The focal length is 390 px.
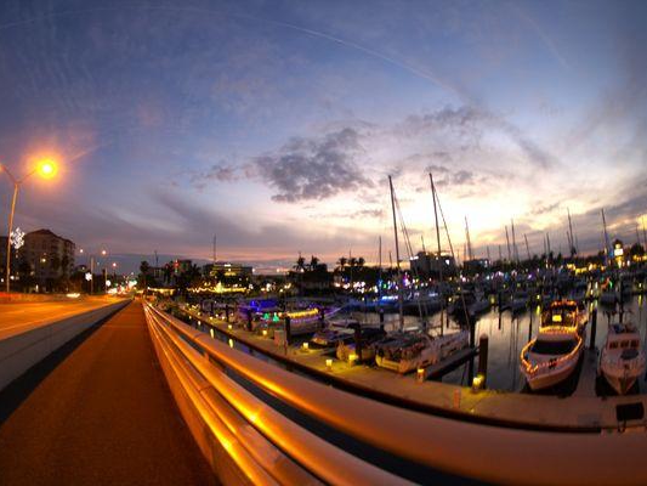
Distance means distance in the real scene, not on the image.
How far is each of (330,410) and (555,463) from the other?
3.02 feet

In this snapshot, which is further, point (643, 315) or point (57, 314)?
point (643, 315)

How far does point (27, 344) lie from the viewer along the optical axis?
7.56m

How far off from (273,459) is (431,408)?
1862 centimetres

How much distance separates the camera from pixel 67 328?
12.4m

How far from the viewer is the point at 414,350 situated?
26.3 metres

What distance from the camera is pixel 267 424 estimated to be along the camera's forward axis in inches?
88.3

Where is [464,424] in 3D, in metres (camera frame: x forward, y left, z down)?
(1.25, -0.45, 0.58)

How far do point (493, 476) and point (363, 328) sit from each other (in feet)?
149

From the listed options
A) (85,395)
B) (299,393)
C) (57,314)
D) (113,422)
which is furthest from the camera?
(57,314)

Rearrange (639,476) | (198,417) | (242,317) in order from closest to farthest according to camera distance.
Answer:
(639,476), (198,417), (242,317)

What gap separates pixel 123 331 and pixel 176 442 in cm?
1503

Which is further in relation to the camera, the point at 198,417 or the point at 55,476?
the point at 198,417

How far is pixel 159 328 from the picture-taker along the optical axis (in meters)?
9.40

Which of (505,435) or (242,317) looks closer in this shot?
(505,435)

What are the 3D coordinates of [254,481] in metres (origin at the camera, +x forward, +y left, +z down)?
(2.31, 0.41, 1.42)

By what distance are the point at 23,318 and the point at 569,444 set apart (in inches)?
823

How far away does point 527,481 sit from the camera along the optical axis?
1.01 metres

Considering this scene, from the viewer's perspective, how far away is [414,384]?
2259 cm

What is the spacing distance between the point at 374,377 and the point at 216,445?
22806mm

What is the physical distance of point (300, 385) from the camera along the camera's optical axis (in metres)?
2.07

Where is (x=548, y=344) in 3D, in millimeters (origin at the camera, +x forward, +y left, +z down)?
(25794, -14776, 6708)

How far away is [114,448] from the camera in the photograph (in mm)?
3788
